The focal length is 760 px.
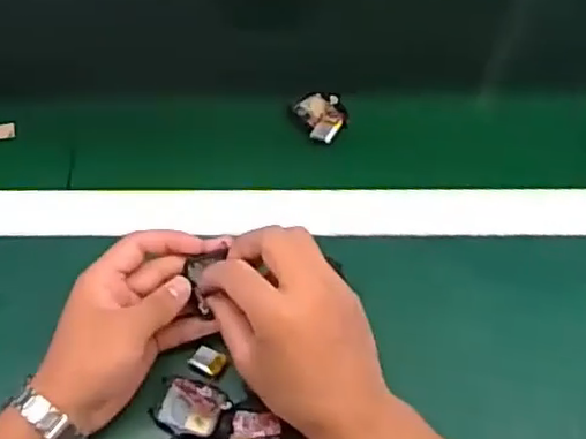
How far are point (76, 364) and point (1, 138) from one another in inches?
10.11

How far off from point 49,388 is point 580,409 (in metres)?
0.34

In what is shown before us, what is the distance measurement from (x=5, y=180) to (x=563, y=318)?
43.5 centimetres

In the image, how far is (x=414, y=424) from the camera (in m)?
0.43

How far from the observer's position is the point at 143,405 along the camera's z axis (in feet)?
1.58

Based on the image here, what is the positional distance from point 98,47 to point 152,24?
68 mm

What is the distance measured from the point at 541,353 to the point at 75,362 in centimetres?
31.5

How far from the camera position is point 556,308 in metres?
0.55

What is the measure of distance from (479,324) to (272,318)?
191 mm

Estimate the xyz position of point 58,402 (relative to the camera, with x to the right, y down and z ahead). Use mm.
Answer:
(-138, 108, 432)

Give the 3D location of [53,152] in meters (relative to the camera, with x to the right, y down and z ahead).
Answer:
(-0.194, -0.055, 0.596)

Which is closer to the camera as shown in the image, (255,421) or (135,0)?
(255,421)

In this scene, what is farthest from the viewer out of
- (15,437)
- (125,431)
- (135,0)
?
(135,0)

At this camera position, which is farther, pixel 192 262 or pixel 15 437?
pixel 192 262

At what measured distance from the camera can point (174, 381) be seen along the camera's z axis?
490 mm

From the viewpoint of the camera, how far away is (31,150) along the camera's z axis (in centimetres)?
60.1

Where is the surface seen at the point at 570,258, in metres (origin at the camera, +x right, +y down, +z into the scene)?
(0.190, 0.027, 0.555)

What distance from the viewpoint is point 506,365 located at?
0.54m

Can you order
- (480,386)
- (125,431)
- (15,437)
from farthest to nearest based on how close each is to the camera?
(480,386)
(125,431)
(15,437)

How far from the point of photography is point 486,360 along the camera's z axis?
1.781ft

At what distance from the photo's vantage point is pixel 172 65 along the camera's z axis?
88.0cm

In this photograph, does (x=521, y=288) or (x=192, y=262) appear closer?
(x=192, y=262)

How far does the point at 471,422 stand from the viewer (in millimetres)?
528
